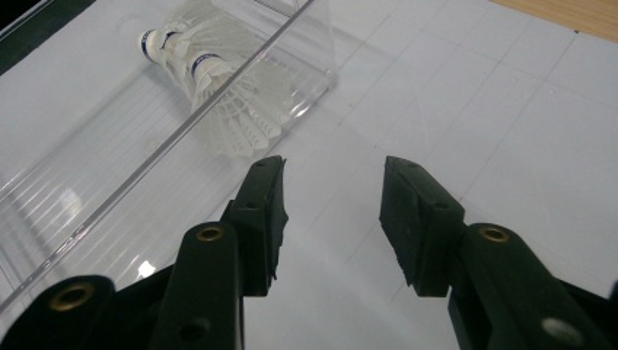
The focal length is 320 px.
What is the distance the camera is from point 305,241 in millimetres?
191

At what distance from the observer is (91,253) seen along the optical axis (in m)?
0.21

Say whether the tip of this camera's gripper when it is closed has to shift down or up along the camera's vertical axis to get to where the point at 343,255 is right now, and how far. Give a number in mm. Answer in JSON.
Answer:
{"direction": "down", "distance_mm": 40}

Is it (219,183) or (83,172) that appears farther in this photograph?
(83,172)

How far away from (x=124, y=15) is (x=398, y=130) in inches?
11.50

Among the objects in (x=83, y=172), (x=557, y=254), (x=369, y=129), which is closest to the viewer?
(x=557, y=254)

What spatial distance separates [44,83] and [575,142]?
0.42 metres

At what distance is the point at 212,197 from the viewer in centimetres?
21.2

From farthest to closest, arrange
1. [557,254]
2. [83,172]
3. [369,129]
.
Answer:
[83,172]
[369,129]
[557,254]

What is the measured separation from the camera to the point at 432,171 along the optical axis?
7.70 inches

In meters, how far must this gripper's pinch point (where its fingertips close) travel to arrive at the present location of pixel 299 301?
0.09

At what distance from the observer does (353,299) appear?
0.568 feet

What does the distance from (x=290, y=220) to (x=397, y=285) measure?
72mm

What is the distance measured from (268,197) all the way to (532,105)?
0.20 meters

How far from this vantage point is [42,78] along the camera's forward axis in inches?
11.55

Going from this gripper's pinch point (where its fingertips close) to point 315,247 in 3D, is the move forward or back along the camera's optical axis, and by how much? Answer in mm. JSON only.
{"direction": "forward", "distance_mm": 76}

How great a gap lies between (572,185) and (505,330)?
174 mm

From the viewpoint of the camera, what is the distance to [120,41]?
0.972 feet

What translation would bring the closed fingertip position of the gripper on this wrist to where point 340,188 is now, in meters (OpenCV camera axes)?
(0.011, 0.002, 0.088)

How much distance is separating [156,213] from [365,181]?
14.1cm

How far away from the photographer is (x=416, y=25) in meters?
0.25

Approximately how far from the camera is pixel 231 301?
5.3 centimetres

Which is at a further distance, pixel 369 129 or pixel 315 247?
pixel 369 129

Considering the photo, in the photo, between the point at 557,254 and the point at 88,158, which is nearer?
the point at 557,254

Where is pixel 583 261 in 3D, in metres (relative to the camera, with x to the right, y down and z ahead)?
(0.142, 0.045, 0.162)

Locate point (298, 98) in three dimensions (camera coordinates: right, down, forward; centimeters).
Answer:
(-0.8, -5.6, 23.4)

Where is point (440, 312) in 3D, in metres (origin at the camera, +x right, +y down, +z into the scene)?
(0.069, 0.072, 0.164)
